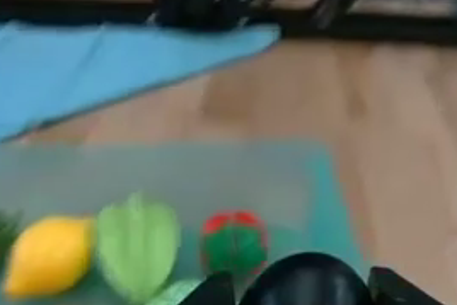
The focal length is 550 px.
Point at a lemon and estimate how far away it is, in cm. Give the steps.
Pixel: (52, 254)
Endpoints: (9, 257), (89, 257)
Span in the image = 89 - 9 = 80 px
Actual span ~ 4.4 cm
Distance = focal length * actual span / span in the image = 550 * 4.4 / 80 = 30.2 cm
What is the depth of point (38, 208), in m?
0.369
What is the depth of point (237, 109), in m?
0.532
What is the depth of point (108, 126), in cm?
49.6
